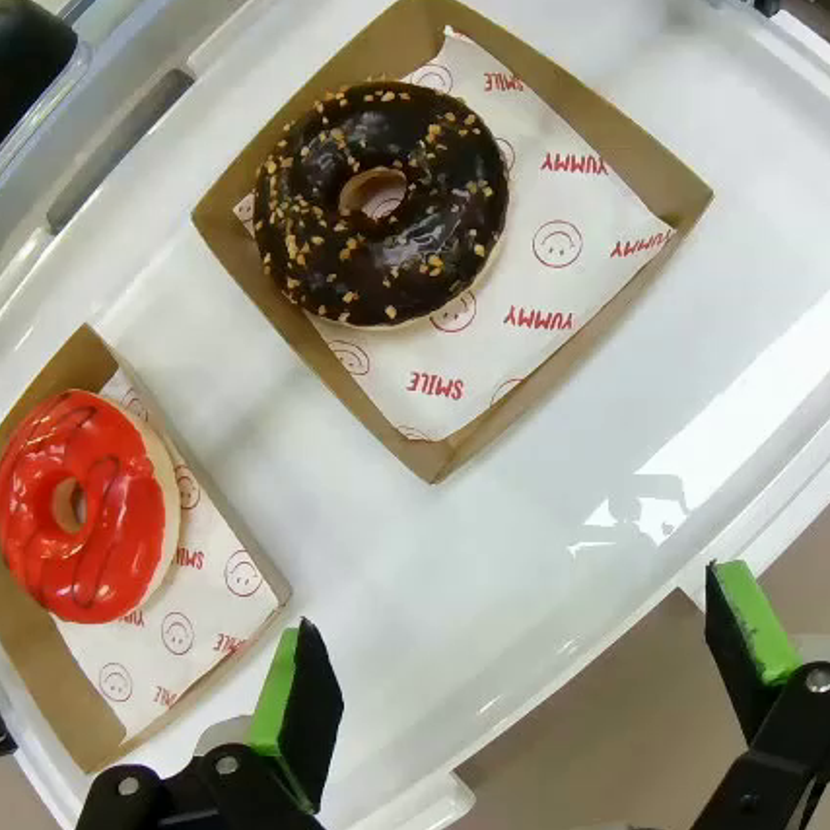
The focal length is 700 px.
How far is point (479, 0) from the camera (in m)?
0.27
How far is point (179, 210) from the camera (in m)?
0.29
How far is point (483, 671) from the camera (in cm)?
23.0
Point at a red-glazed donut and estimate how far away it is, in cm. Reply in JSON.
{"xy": [98, 570], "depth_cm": 24.3}
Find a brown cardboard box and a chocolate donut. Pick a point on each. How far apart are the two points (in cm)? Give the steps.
Brown cardboard box: at (403, 37), depth ≈ 25.0 cm
Chocolate donut: at (356, 269), depth ≈ 22.6 cm
Gap across the image ≈ 9.6 cm
Depth gap = 25.0 − 22.6 = 2.4 cm
Distance = √(gap across the image² + depth gap²) = √(9.6² + 2.4²) = 9.9 cm
